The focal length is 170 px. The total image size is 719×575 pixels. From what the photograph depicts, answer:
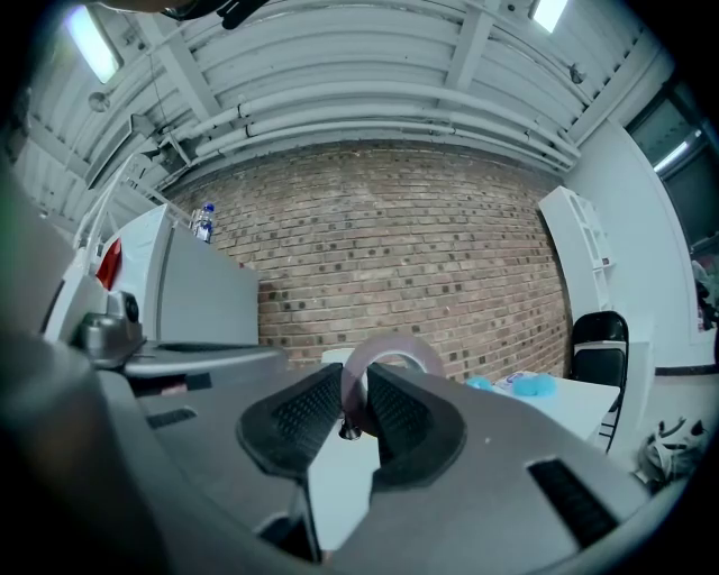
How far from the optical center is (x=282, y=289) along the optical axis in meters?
0.837

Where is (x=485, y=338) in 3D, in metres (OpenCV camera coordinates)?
(0.709, 0.314, 0.785)

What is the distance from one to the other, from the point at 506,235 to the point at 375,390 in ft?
4.490

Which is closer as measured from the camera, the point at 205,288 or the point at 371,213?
the point at 205,288

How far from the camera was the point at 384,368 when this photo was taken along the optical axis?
99 mm

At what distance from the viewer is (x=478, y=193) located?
0.998m

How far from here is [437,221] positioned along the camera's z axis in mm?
933

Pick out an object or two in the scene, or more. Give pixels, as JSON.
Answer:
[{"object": "roll", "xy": [387, 353]}]

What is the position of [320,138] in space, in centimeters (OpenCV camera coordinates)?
(-29.2, -112.9, 108.3)

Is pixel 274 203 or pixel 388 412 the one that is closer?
pixel 388 412

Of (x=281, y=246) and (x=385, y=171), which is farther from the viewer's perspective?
(x=385, y=171)

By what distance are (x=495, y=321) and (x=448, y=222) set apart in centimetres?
65.0

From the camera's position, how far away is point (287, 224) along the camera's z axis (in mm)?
921

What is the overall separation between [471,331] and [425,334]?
10.78 inches

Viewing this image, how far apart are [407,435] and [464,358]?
94.5cm

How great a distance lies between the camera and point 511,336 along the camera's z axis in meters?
0.784

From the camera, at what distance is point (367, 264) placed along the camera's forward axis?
2.849ft

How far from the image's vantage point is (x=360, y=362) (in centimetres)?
11.0
